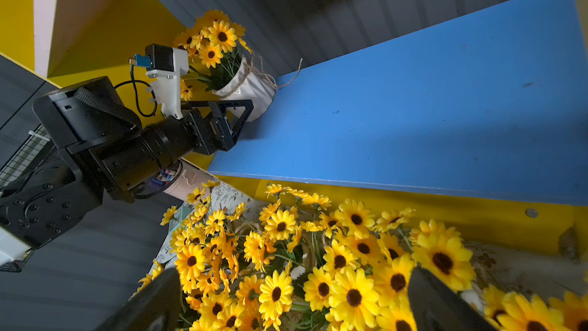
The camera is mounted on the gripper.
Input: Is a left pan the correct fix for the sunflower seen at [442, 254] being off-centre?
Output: no
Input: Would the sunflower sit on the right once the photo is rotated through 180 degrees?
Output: no
